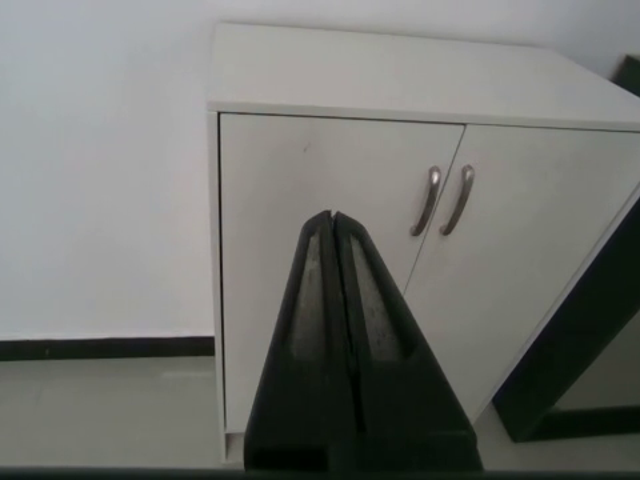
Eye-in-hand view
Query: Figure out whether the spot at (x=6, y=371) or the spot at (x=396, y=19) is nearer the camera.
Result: The spot at (x=396, y=19).
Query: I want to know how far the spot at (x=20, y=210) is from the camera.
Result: 0.780 metres.
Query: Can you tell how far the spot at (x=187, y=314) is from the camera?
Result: 1.031 metres.
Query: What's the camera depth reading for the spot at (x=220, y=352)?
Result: 0.633 metres.
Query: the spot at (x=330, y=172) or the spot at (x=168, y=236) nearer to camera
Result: The spot at (x=330, y=172).
